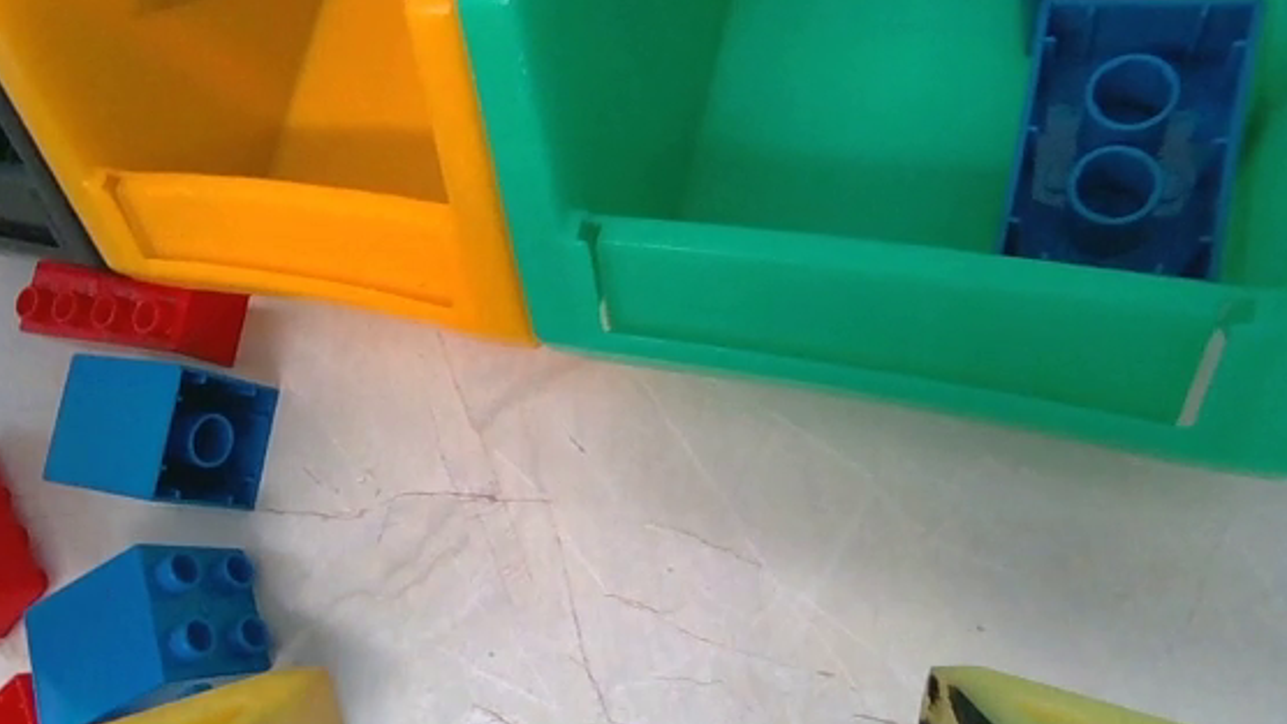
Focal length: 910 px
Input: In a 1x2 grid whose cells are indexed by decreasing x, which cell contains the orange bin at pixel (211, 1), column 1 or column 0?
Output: column 1
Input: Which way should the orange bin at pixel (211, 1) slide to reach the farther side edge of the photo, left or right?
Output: right
